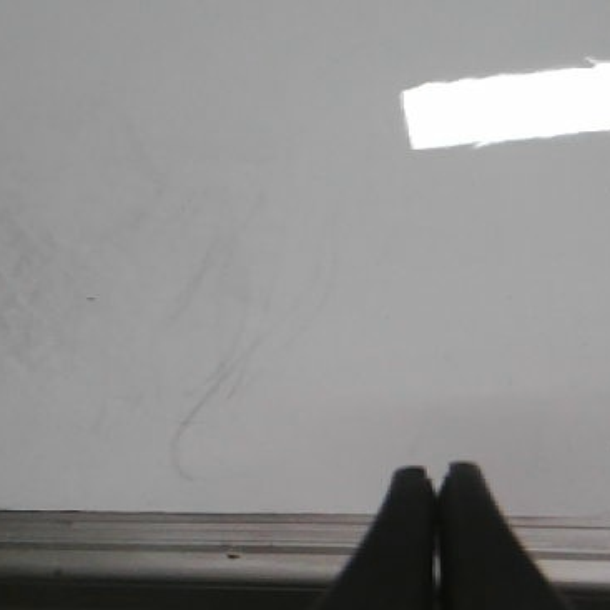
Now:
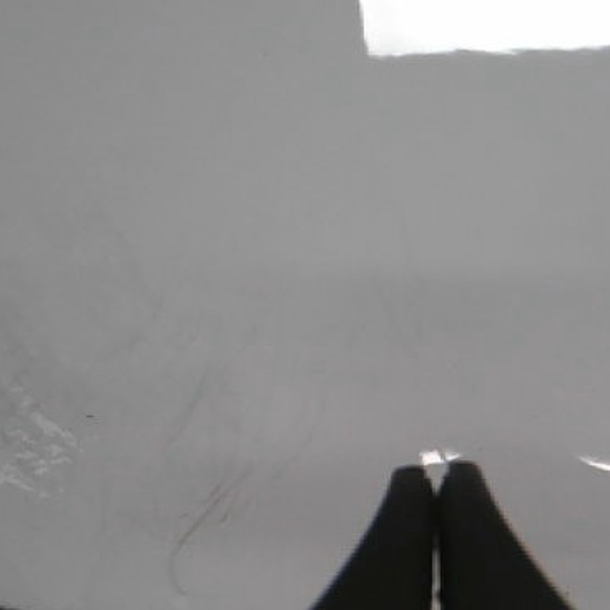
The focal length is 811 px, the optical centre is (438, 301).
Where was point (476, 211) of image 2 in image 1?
[492, 53]
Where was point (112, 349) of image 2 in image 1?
[115, 229]
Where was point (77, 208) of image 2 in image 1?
[82, 94]
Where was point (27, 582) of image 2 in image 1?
[20, 479]
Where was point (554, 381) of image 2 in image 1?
[588, 217]
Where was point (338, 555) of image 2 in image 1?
[356, 425]
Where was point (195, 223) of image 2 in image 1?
[200, 96]
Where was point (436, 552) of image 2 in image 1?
on the gripper
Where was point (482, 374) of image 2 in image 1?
[508, 218]
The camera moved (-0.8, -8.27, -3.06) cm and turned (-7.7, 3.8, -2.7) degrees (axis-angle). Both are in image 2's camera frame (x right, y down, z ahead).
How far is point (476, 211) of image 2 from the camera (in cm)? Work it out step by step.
In image 1: (492, 53)
Lens distortion: small
Without the rotation = (492, 53) rotated by (7.7, -3.8, 2.7) degrees = (454, -69)
Disparity in y = -69 - 211 = -280 px
Pixels from centre = -69 - 301 = -370 px
Depth = (focal length × move down - pixels from centre × move ahead) / disparity = (811 × (-8.27) - (-370) × (-3.06)) / (-280) = (-6706.97 - 1132.2) / (-280) = -7839.17 / (-280) = 28.0 cm
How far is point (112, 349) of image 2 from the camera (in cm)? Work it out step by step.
In image 1: (115, 229)
Lens distortion: small
Without the rotation = (115, 229) rotated by (7.7, -3.8, 2.7) degrees = (49, 96)
Disparity in y = 96 - 349 = -253 px
Pixels from centre = 96 - 301 = -205 px
Depth = (focal length × move down - pixels from centre × move ahead) / disparity = (811 × (-8.27) - (-205) × (-3.06)) / (-253) = (-6706.97 - 627.3) / (-253) = -7334.27 / (-253) = 29.0 cm
